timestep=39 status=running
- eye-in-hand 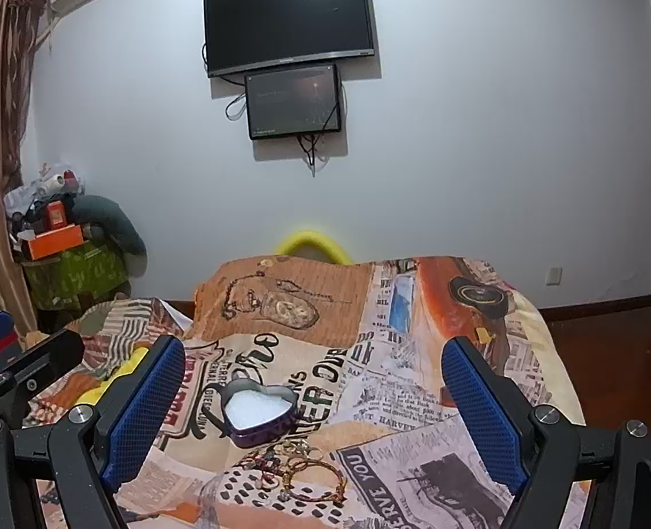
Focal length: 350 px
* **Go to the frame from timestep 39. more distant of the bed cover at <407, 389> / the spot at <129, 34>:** the spot at <129, 34>
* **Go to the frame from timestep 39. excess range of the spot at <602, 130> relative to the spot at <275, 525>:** 1.00 metres
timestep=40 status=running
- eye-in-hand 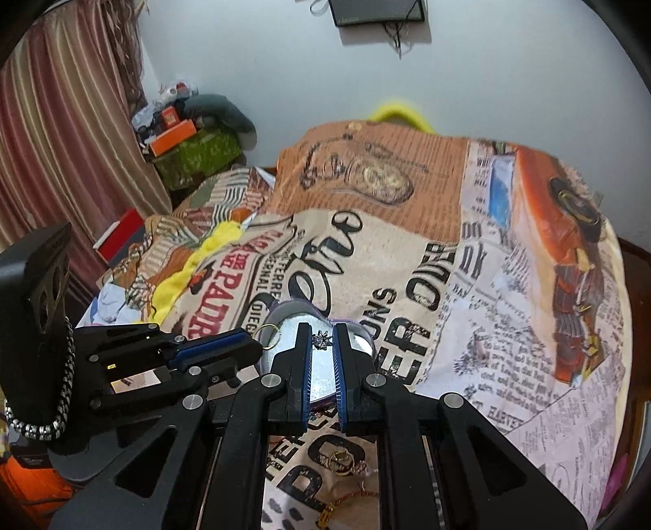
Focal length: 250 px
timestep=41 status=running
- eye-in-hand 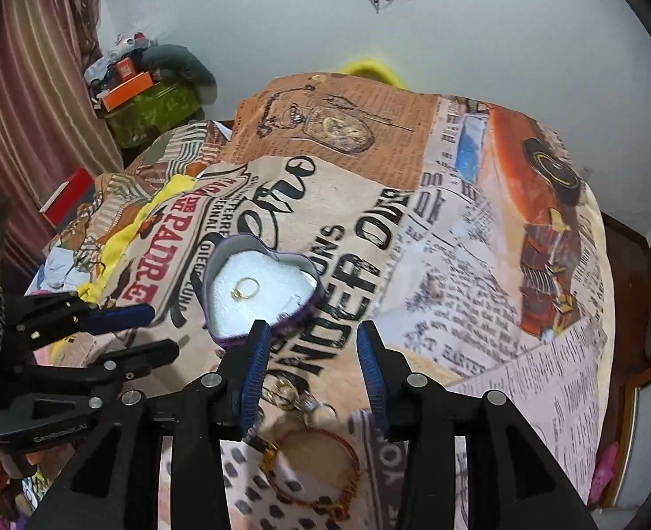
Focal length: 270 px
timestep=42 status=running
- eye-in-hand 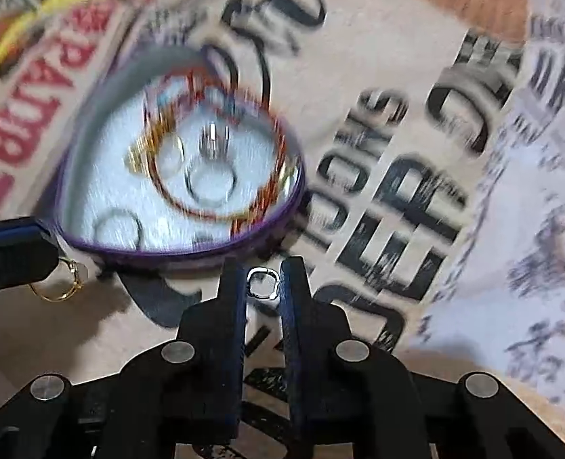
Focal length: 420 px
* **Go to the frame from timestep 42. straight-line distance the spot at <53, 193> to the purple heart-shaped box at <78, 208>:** 0.04 metres
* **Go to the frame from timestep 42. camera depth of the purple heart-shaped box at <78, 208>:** 0.16 metres
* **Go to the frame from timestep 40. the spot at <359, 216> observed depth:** 0.34 metres
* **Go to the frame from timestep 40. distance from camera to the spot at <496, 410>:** 0.14 metres
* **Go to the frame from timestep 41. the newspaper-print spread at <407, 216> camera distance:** 0.28 metres
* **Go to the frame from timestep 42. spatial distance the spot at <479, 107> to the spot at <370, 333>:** 0.12 metres
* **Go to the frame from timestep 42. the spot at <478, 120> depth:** 0.19 metres
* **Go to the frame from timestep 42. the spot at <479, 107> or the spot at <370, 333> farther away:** the spot at <479, 107>
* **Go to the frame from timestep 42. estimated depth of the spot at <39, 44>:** 0.21 metres
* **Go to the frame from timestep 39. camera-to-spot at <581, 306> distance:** 1.57 metres
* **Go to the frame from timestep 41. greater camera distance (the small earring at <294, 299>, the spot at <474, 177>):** the spot at <474, 177>
